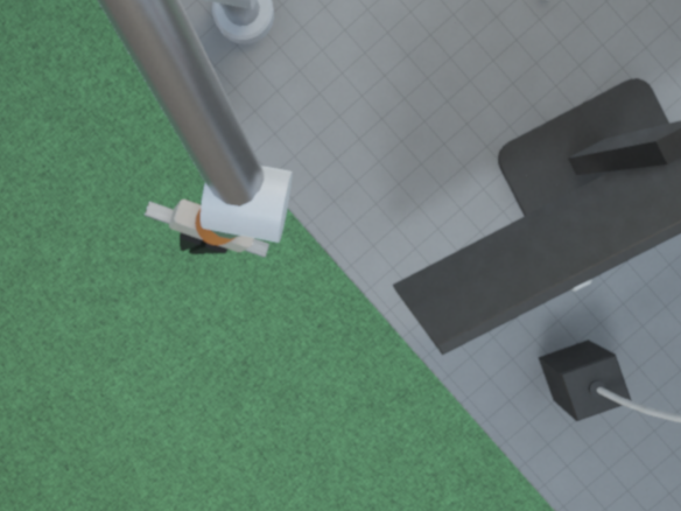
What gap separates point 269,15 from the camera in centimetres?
95.9

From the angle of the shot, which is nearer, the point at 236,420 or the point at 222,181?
the point at 222,181

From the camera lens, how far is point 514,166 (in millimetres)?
998

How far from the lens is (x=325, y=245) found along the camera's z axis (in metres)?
1.01

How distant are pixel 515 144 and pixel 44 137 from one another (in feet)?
4.43

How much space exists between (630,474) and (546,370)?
7.63 inches

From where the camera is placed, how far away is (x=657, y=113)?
99.6 cm

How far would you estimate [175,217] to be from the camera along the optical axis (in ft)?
2.37

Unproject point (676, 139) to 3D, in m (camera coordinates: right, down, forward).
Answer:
(0.319, -0.110, 0.729)

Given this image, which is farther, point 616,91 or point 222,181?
point 616,91

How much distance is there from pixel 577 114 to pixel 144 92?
123.8 cm

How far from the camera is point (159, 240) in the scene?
193.1 cm

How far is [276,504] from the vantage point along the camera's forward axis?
1.98 meters

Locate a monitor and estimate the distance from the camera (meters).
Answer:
(611, 208), 0.668 meters

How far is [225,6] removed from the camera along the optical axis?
86.9 centimetres

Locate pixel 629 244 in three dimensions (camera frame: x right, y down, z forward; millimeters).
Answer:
(194, -7, 515)

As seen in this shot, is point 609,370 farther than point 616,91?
No

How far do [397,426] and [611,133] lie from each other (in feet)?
3.81
